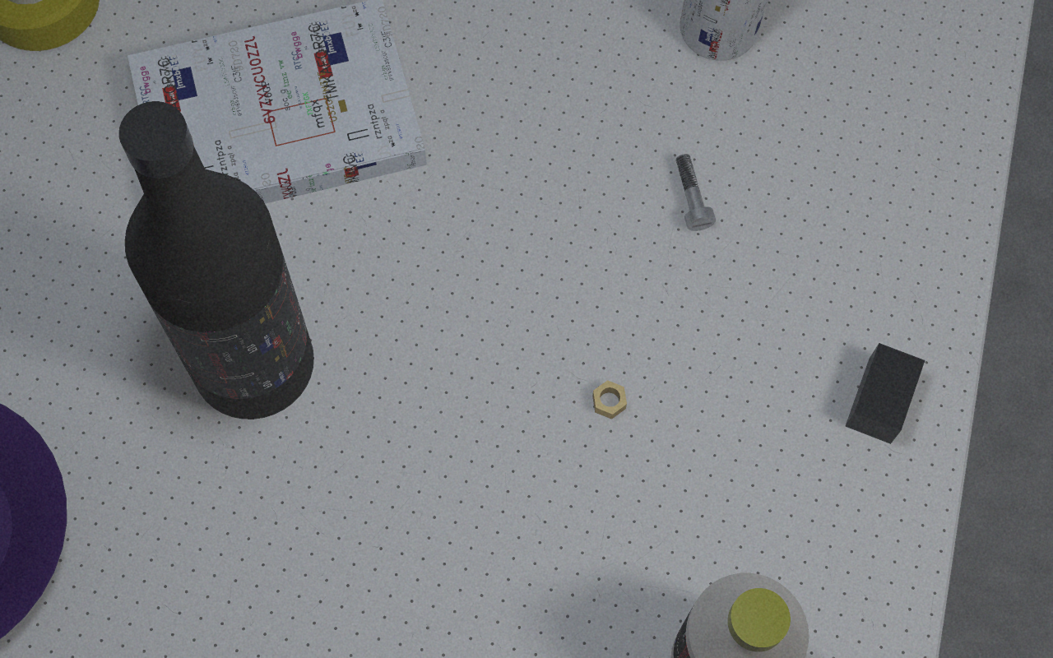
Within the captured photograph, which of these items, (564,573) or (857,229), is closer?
(564,573)

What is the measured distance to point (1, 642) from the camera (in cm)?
91.7

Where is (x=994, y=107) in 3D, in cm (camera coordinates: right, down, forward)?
(31.2, -14.8, 105.4)

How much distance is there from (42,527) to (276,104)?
1.000 feet

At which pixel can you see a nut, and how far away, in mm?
(609, 389), 971 mm

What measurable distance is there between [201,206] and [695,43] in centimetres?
42.4

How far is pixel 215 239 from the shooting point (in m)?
0.770

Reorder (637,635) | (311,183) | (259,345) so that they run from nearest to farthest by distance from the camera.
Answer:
(259,345) < (637,635) < (311,183)

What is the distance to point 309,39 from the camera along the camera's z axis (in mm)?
1040

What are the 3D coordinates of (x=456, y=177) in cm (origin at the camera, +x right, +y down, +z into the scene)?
(-4.5, -9.9, 102.9)

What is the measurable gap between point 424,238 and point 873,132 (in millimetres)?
306

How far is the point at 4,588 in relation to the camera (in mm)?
919

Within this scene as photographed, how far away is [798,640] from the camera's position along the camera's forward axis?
0.820 m

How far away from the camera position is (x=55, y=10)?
3.379 feet

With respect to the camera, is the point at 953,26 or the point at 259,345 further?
the point at 953,26

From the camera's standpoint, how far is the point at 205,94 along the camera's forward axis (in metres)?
1.024

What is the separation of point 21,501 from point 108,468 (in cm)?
5.3

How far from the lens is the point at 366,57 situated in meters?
1.035
